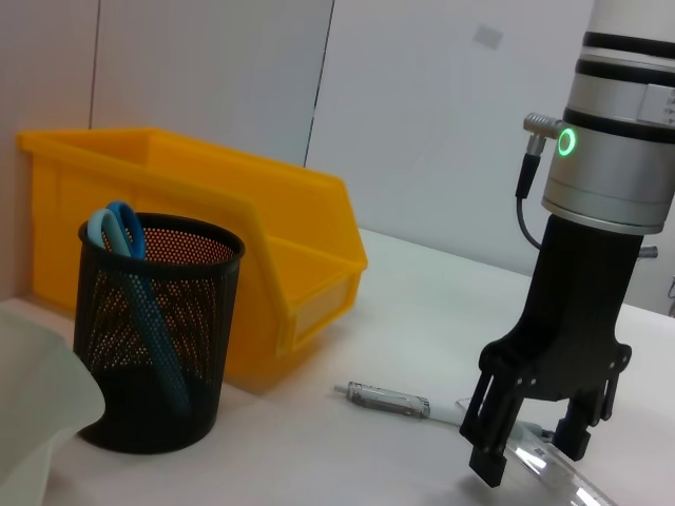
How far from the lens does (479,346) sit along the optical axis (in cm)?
54.6

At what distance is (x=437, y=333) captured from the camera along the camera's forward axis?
0.555m

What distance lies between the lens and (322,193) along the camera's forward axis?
1.627ft

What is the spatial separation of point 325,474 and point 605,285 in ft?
0.556

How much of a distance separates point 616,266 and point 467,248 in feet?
1.738

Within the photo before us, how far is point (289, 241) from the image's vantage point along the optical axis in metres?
0.511

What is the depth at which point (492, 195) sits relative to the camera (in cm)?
79.4

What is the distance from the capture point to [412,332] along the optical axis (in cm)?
54.8

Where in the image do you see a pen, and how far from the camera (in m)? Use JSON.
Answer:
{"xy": [386, 400], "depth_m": 0.413}

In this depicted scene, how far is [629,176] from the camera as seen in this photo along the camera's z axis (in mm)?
271

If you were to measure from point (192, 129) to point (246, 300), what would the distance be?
0.921ft

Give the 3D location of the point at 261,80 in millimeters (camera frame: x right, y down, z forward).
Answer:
(-75, -191, 702)

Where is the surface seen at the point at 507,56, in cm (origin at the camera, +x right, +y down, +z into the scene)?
(20.7, -23.2, 75.3)

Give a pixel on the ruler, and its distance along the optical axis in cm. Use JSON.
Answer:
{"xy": [544, 463], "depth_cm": 38.1}

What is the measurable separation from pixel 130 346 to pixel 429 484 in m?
0.174

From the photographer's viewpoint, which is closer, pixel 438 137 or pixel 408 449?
pixel 408 449

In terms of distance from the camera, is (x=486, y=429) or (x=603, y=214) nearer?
(x=603, y=214)

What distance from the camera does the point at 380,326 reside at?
54.7 centimetres

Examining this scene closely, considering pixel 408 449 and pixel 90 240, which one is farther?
pixel 408 449
